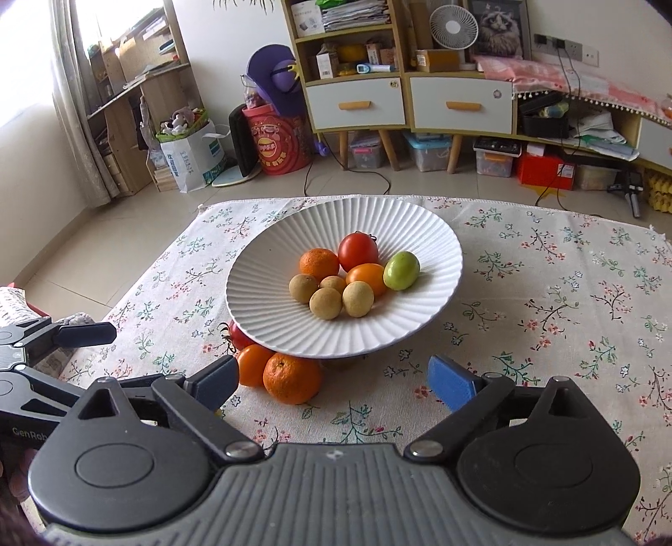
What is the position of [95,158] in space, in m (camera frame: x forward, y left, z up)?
(1.538, 1.618, 0.865)

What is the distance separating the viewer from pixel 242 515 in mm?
36

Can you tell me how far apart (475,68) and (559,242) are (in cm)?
96.1

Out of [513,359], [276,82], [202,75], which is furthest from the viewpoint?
[202,75]

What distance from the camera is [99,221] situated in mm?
1637

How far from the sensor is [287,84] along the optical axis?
1.065 meters

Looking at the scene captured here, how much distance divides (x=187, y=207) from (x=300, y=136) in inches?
25.13

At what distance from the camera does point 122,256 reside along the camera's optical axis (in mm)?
1191

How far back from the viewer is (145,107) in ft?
4.053

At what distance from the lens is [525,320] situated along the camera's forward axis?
0.230 meters

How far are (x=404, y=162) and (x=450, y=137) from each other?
226 mm

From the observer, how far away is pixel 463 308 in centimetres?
25.6

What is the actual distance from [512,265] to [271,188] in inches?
45.86

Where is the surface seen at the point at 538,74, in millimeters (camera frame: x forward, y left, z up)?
(693, -687, 708)

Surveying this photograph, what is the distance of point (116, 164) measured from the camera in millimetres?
1625

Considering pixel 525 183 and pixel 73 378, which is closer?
pixel 73 378

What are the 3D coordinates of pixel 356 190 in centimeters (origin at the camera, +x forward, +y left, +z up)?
(112.0, -8.6, 35.2)

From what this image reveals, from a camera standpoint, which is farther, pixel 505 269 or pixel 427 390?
pixel 505 269

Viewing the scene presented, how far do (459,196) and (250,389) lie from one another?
980 mm

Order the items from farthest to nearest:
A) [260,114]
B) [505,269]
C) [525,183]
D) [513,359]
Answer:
1. [260,114]
2. [525,183]
3. [505,269]
4. [513,359]

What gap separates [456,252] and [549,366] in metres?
0.122

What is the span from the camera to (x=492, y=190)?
3.200 ft

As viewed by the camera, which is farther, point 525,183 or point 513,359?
point 525,183
